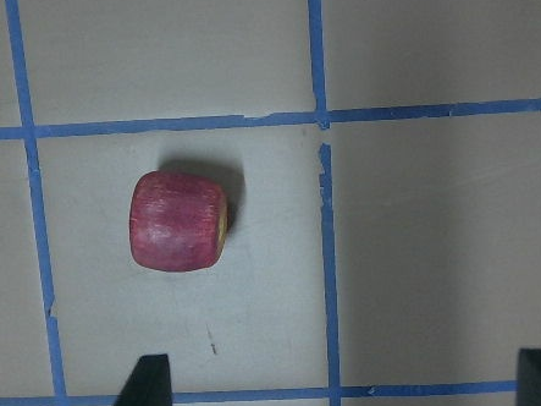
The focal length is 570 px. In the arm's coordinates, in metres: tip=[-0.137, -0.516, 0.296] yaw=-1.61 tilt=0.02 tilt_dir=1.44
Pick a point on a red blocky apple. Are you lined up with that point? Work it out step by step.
Red blocky apple: pixel (177, 207)
Going straight down, the gripper lands at: (322, 188)
Error right in the picture ≈ -0.105 m
Error up in the picture ≈ -0.001 m
Picture right, in the arm's axes = (cos(yaw), sin(yaw)) = (cos(-1.61), sin(-1.61)) = (-0.039, -0.999)
Picture up, in the arm's axes = (-sin(yaw), cos(yaw)) = (0.999, -0.039)
Move = error right × picture right + error up × picture up = -0.105 × (-0.039, -0.999) + (-0.001) × (0.999, -0.039) = (0.003, 0.105) m
Target = tip + move = (-0.137, -0.516) + (0.003, 0.105) = (-0.134, -0.411) m
Length of the move = √(0.003² + 0.105²) = 0.105 m
Lined up (within 0.02 m)? 0.105 ≥ 0.02, so no
